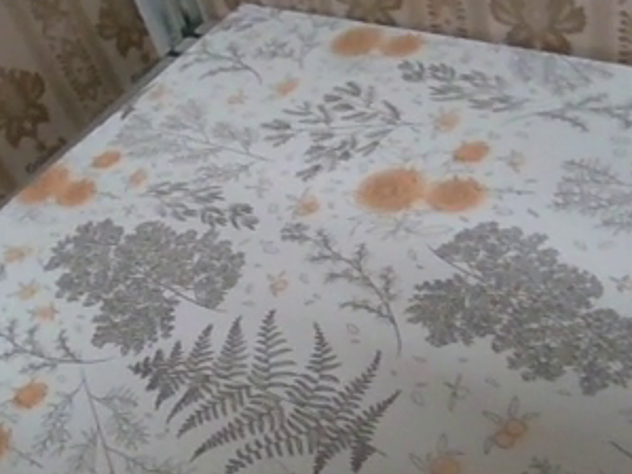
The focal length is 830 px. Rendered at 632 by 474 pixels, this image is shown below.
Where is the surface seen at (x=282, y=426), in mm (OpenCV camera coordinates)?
(-17, 96, 413)

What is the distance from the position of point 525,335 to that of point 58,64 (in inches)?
19.70

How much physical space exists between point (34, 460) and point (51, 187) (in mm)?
257

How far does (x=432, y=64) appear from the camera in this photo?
610 millimetres

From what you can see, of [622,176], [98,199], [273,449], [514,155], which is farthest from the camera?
[98,199]

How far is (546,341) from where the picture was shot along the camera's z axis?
16.24 inches

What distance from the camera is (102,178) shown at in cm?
61.7

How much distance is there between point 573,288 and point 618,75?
0.18 metres

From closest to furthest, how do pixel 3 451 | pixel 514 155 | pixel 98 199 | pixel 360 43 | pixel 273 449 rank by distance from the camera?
pixel 273 449 < pixel 3 451 < pixel 514 155 < pixel 98 199 < pixel 360 43

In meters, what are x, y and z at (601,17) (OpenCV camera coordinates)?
(0.178, -0.136, 0.550)

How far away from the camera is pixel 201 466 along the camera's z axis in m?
0.41

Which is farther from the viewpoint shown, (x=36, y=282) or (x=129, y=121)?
(x=129, y=121)

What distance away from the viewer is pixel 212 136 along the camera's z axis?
2.026 ft

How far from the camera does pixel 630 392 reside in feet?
1.25

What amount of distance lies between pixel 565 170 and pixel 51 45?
457 millimetres

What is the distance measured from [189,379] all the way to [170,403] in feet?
0.06

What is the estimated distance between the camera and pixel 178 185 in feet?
1.92

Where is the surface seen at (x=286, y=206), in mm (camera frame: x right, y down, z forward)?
(-20, -19, 538)

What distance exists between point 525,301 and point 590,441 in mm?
87

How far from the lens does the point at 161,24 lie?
0.80m

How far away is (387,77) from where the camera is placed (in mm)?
611

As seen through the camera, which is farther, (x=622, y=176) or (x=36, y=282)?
(x=36, y=282)
